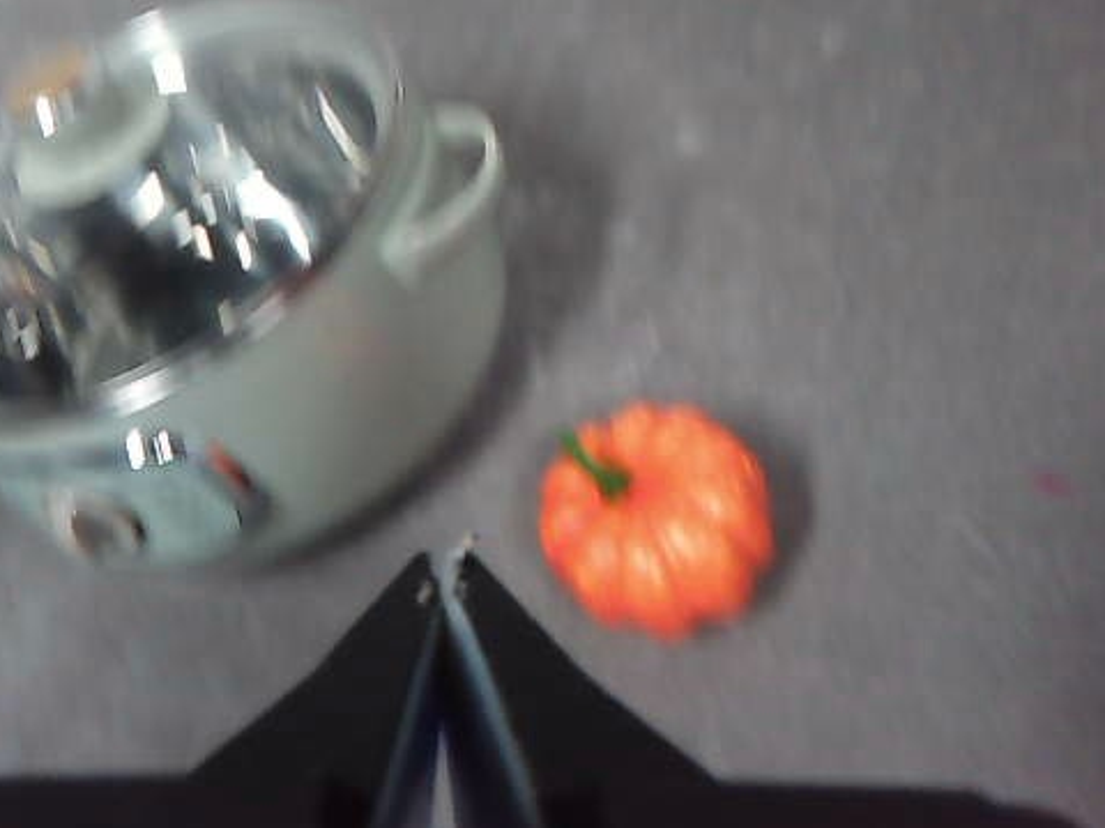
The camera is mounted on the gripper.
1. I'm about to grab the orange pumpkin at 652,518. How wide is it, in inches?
Probably around 3.1 in.
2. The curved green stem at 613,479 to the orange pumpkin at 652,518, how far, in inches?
I'd say 0.7 in.
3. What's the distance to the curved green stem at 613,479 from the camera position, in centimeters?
Close to 35.5 cm.
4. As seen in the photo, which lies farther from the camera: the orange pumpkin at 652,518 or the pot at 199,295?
The pot is more distant.
